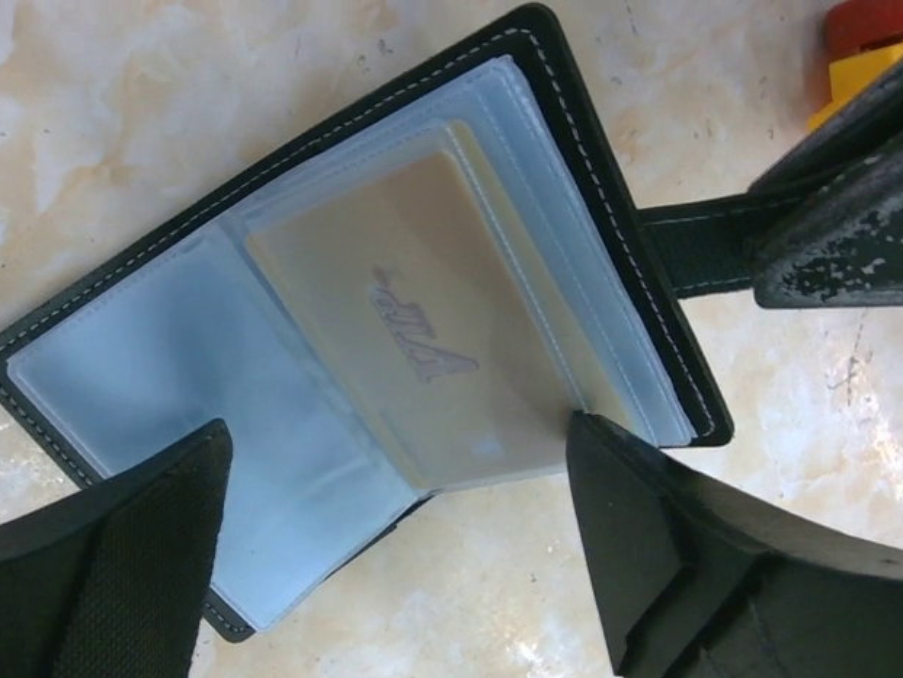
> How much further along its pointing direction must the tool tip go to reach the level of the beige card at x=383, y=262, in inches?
0.7 inches
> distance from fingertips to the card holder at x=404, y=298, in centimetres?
3.3 centimetres
